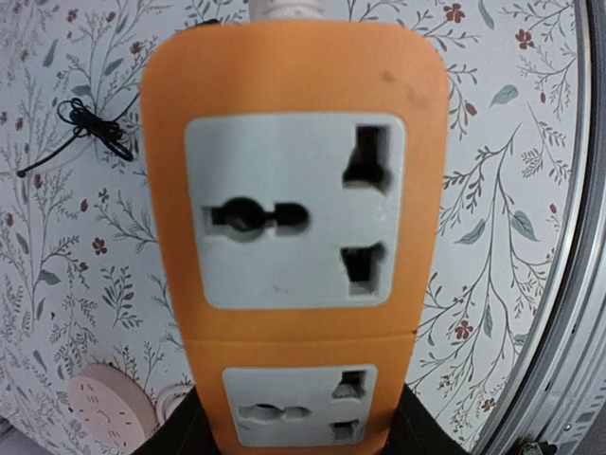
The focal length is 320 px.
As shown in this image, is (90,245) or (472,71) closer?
(472,71)

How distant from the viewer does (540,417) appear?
225mm

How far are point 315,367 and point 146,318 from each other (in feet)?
0.782

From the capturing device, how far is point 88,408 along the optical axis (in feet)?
0.804

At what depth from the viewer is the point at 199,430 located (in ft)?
0.202

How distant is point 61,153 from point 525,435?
21.25 inches

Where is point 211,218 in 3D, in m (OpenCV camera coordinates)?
(-0.015, -0.001, 0.053)

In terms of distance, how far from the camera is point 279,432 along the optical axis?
70 mm

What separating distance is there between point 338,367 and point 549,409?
1.097 ft

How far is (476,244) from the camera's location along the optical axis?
8.38 inches

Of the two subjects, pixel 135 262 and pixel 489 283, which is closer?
pixel 489 283

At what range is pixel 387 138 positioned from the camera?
0.048m

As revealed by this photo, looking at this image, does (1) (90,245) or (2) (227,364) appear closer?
(2) (227,364)

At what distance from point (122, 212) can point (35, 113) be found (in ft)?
0.524

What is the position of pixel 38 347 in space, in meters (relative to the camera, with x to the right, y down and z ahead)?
(-0.315, 0.150, 0.280)

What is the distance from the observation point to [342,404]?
0.068m

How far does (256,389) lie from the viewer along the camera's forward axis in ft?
0.213
